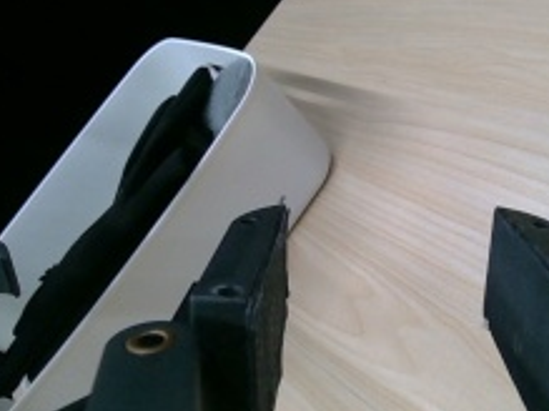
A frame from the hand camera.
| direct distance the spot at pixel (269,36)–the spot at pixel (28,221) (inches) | 11.5 |
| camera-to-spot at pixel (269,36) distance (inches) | 22.7 |
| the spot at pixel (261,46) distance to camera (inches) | 22.6 |
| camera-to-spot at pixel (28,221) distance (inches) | 18.8 |
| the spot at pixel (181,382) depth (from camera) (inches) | 2.5 |
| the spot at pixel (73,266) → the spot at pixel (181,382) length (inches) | 11.1 |
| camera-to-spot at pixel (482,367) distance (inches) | 9.7 |
